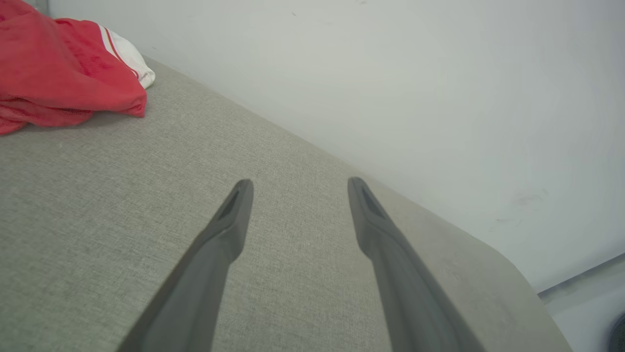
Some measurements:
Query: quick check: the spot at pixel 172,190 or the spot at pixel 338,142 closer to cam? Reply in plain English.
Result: The spot at pixel 172,190 is in front.
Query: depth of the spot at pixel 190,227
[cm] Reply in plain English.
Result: It's about 21.2 centimeters away.
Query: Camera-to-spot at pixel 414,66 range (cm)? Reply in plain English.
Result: It's roughly 53.9 centimeters from the lens.
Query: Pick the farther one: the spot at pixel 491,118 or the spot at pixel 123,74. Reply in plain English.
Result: The farther one is the spot at pixel 491,118.
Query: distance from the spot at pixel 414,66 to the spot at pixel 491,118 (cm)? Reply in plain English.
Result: Around 24.8 centimeters, point to point.
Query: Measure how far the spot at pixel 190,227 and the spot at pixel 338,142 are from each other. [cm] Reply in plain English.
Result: I'd say 49.8 centimeters.
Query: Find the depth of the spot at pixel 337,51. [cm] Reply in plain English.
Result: Somewhere near 53.6 centimeters.
